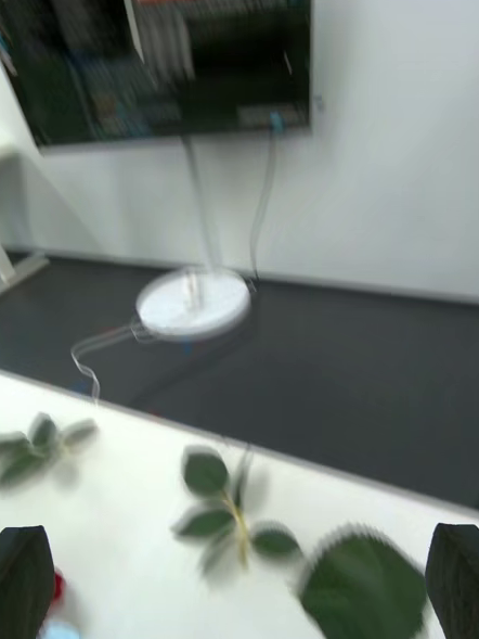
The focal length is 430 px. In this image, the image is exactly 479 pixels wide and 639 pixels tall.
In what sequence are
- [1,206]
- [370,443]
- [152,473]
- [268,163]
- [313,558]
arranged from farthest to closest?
[1,206] > [268,163] > [370,443] > [152,473] > [313,558]

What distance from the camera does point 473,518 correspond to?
1.228ft

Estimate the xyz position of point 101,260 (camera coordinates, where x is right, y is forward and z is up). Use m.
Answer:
(-0.892, 2.737, 0.378)

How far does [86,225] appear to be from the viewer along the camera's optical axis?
2.55 meters

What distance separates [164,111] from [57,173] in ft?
3.50

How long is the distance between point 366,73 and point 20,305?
208.6 centimetres

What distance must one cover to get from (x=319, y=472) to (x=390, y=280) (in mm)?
1709

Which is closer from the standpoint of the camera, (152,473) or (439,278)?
(152,473)

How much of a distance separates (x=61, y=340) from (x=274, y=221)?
1190 millimetres

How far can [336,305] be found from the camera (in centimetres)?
201.6

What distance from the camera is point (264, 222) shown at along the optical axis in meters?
2.07

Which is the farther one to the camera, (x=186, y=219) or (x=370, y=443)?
(x=186, y=219)

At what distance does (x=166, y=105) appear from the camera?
158.3 cm

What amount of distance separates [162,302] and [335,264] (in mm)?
872

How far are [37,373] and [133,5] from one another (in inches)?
58.02

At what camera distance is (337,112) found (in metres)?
1.64

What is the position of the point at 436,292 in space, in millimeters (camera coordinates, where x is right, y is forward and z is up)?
(889, 1941, 122)

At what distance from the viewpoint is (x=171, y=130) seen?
1640mm

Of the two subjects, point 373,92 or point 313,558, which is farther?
point 373,92

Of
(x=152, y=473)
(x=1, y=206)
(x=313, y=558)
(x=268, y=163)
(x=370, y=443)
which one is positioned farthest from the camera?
(x=1, y=206)

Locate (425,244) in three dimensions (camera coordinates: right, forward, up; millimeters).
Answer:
(788, 1825, 317)

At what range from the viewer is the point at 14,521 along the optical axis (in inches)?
16.79

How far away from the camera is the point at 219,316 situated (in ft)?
6.54
